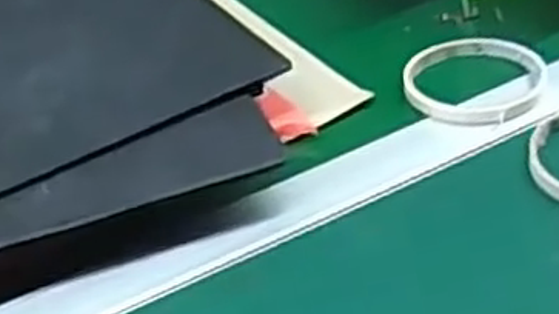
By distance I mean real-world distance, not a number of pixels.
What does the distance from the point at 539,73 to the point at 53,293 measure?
0.328 metres

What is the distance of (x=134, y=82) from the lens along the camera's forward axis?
60.8 centimetres

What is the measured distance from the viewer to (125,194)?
0.526 meters

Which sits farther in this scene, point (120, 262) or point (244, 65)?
point (244, 65)

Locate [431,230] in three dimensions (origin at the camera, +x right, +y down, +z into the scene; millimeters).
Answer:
(81, 39, 553)

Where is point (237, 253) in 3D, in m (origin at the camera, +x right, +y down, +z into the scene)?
(-0.022, 0.051, 0.541)

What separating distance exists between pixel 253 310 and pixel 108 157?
114mm

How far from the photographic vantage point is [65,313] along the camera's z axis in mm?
518

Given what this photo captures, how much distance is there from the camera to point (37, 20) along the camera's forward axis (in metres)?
0.680

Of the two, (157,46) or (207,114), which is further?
(157,46)

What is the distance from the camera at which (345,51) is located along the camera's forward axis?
702mm

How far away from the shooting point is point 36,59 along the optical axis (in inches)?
25.33

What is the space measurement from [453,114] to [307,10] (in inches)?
6.87

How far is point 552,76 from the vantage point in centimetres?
64.0

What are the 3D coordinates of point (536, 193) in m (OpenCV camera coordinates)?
(0.139, 0.020, 0.567)

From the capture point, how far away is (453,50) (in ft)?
2.197

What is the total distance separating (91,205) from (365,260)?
0.147 meters

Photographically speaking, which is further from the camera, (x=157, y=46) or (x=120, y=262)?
(x=157, y=46)

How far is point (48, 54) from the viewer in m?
0.649

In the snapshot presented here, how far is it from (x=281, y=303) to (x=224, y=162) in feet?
0.262

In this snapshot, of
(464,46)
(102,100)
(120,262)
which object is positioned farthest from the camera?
(464,46)

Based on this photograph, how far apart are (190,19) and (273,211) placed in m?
0.164

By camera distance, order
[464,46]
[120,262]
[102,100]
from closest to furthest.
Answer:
[120,262] < [102,100] < [464,46]
